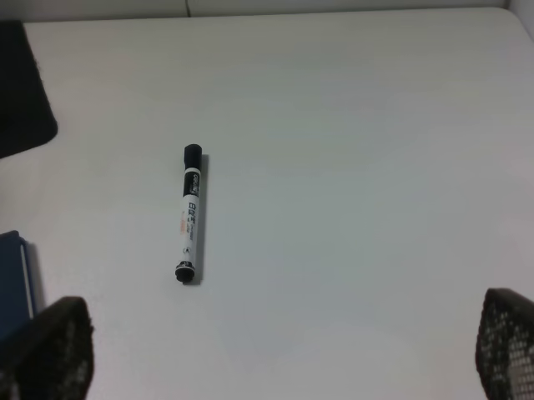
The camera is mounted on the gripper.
1. Is the pen near (184, 271) positioned to the left or right of the gripper in this frame?
The pen near (184, 271)? left.
2. Depth to the pen near (184, 271), please. (Unit: inches) No need to be exact.
Looks like 16 inches.
